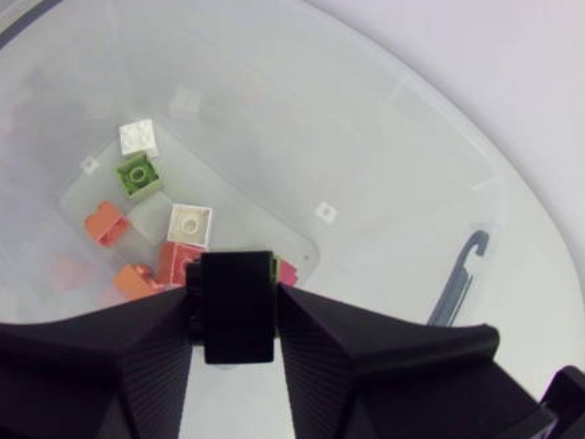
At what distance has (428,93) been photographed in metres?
0.370

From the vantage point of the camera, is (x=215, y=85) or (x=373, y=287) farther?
(x=215, y=85)

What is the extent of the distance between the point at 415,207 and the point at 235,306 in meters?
0.270

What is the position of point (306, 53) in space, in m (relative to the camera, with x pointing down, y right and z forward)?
(-0.205, 0.024, 0.340)

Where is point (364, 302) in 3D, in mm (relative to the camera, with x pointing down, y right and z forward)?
(76, 68, 271)

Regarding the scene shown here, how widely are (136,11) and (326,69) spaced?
27.7cm

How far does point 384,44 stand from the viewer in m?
0.381

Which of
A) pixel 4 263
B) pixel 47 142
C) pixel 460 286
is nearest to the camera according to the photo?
pixel 460 286

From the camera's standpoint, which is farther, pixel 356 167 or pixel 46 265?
pixel 356 167

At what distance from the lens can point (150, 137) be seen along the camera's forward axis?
24.3cm

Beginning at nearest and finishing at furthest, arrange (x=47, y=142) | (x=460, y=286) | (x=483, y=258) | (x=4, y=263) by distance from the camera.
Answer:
(x=460, y=286)
(x=4, y=263)
(x=47, y=142)
(x=483, y=258)

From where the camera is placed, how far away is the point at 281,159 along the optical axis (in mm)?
290

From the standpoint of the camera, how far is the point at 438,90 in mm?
386

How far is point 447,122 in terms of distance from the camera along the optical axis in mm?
362

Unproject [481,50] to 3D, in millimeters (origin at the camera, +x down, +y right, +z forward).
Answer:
(-209, 254, 293)

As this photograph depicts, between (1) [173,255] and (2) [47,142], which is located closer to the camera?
(1) [173,255]

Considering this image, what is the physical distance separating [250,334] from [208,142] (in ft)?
0.745

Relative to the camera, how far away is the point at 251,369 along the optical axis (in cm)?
23.3

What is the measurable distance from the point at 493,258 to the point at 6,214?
1.833 feet

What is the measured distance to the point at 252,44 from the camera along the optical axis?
0.327m

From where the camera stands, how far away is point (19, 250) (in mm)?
206

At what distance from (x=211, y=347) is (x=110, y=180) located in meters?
0.228

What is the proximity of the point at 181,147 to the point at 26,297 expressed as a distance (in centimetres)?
21.5
